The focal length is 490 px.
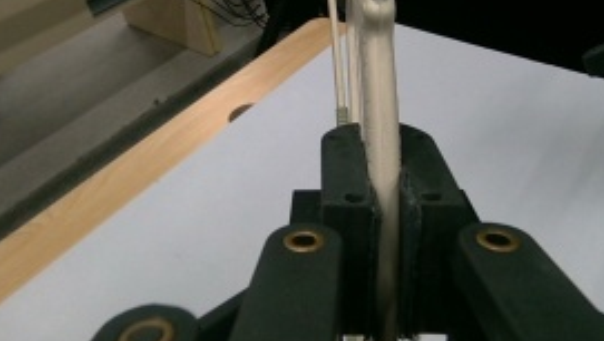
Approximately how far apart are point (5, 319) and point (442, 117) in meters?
0.46

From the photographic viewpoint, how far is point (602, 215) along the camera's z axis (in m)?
0.41

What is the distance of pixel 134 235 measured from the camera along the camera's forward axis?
474mm

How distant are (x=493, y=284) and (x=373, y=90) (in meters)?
0.04

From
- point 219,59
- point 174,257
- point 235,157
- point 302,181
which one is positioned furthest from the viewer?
point 219,59

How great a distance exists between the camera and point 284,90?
1.978 feet

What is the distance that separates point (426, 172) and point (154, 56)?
1949 mm

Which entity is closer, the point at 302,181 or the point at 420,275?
the point at 420,275

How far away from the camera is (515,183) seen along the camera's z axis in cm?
44.8

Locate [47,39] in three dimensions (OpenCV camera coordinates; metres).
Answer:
(-0.725, -0.377, 1.387)

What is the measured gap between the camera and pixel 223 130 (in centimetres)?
56.3

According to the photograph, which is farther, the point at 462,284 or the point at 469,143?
the point at 469,143

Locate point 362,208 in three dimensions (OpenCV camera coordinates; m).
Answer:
(0.010, 0.006, 0.080)

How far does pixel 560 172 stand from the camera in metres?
0.45

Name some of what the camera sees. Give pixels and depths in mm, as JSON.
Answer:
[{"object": "bar", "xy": [375, 81], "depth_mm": 86}]

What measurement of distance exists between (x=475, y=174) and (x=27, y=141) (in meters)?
1.58

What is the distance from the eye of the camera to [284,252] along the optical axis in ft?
0.23

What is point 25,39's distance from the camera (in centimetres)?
134.1
